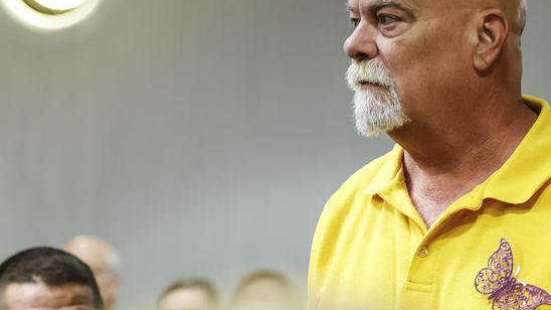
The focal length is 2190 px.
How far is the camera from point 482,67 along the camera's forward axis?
10.4 feet

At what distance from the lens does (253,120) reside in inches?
370

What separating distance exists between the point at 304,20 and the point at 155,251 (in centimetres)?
129

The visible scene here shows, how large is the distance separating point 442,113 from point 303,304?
2.11 m

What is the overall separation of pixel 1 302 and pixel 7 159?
513cm

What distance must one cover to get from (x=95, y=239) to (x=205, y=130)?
762mm

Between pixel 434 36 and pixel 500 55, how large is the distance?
5.0 inches

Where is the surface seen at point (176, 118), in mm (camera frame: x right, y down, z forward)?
(-414, -154, 9161)

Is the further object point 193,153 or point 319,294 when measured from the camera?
point 193,153

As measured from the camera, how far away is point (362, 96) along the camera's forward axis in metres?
3.22

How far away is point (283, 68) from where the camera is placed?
9493mm

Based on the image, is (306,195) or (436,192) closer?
(436,192)

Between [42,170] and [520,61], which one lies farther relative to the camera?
[42,170]

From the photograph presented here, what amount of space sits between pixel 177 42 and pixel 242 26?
34cm

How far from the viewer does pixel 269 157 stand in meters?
9.41

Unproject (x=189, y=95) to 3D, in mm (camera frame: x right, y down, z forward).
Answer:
(-362, -252, 9214)

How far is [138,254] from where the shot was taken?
896 cm

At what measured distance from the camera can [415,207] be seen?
10.5 ft

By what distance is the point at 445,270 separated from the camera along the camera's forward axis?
117 inches

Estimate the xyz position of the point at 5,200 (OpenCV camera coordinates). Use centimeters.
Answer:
(-107, 18, 873)

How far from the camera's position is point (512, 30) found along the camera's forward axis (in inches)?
128
